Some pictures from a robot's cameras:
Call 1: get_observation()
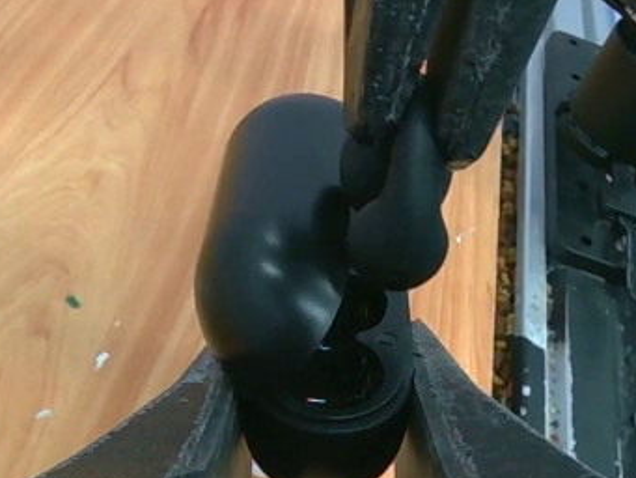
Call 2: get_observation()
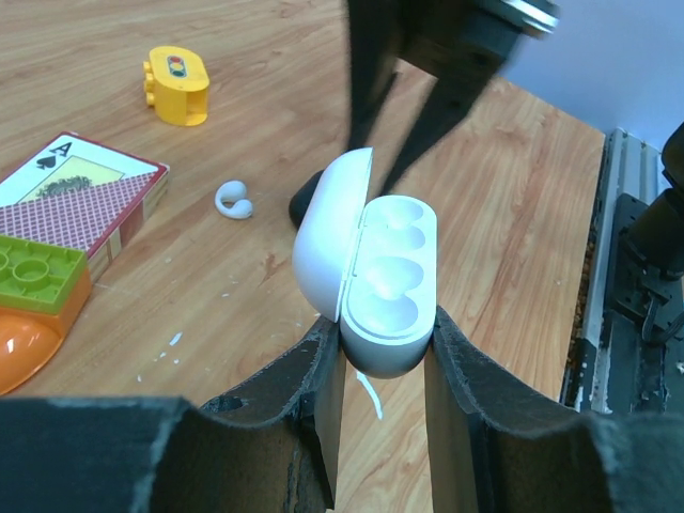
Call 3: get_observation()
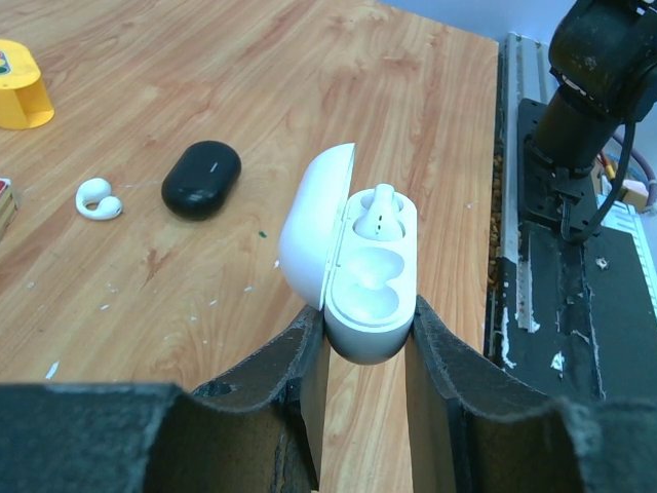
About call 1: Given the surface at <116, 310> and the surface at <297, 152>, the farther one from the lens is the surface at <116, 310>.
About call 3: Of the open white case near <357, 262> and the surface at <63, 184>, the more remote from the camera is the surface at <63, 184>.
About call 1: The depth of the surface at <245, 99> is 0.38 metres.
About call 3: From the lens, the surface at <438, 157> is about 0.39 metres away.
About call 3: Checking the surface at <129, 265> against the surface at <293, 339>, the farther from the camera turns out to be the surface at <129, 265>.
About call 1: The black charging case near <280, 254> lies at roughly 0.10 metres from the camera.
